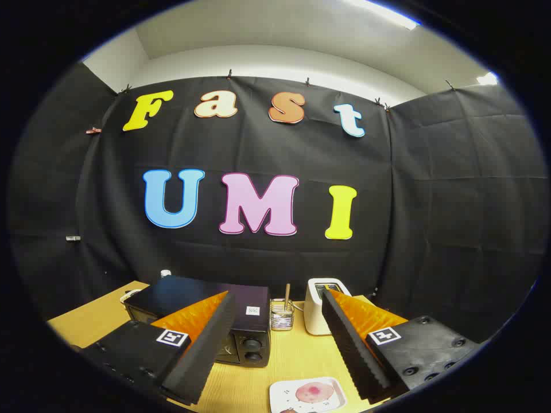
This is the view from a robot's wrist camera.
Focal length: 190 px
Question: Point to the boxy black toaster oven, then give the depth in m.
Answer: column 251, row 325, 0.28 meters

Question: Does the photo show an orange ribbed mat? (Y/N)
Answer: N

